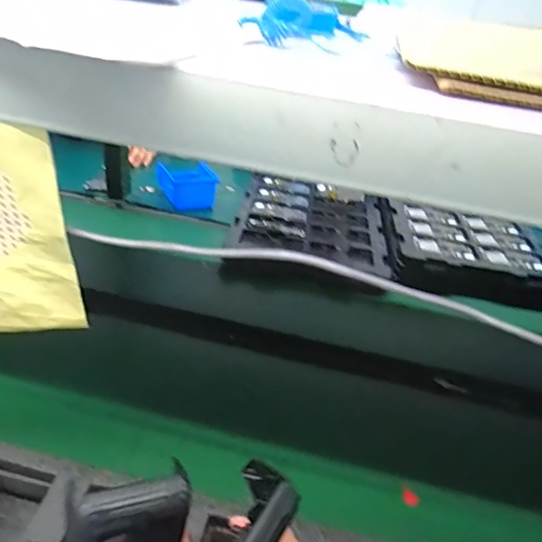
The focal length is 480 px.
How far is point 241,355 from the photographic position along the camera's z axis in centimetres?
83.1

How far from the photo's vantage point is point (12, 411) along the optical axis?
0.634m

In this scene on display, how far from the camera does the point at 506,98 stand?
10.55 inches

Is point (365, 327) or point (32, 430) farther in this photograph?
point (365, 327)

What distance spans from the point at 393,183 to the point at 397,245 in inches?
29.79

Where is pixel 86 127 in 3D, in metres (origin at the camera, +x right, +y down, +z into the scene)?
(-0.107, -0.083, 0.278)

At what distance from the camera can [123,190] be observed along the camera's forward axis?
1070mm

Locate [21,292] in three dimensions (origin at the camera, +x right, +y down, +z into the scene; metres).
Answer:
(-0.196, 0.017, 0.378)

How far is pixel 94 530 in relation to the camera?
29.3cm

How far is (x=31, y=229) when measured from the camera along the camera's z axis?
344mm

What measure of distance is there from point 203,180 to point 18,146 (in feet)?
2.473

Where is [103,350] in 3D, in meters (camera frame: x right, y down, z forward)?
(-0.281, 0.133, 0.808)

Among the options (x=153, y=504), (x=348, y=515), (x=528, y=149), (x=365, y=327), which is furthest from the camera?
(x=365, y=327)

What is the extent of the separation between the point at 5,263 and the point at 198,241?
61.5 centimetres

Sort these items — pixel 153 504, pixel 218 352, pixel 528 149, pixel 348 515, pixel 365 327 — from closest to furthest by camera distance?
pixel 528 149 < pixel 153 504 < pixel 348 515 < pixel 218 352 < pixel 365 327

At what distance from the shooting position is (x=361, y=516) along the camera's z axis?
1.861 feet

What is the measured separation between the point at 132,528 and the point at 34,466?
22.4 cm

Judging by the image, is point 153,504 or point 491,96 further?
point 153,504

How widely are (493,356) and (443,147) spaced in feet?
2.325

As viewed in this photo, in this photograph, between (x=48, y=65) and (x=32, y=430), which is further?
(x=32, y=430)

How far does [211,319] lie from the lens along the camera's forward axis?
32.92 inches

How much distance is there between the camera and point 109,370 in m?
0.812

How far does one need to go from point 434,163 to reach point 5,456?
47.4 cm
